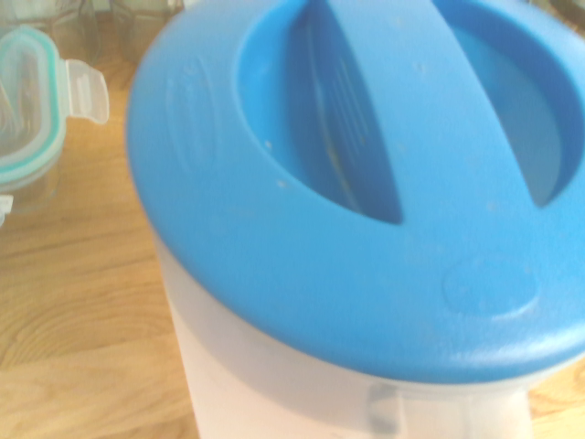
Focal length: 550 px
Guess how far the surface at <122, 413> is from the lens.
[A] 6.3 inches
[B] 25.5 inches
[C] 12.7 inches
C
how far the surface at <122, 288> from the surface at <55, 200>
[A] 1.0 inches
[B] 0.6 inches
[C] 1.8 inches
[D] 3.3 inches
D
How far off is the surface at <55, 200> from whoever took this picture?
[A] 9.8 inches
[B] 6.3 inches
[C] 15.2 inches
C
